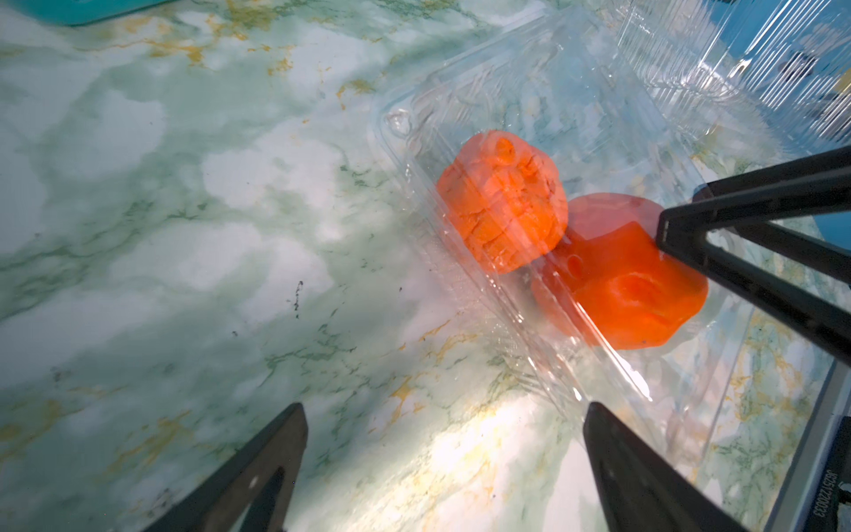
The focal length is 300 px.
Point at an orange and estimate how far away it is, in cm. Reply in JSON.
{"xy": [501, 191], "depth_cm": 12.8}
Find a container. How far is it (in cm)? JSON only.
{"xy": [545, 84], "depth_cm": 23.1}
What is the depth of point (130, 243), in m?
0.12
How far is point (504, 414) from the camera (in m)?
0.16
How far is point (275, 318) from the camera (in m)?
0.13
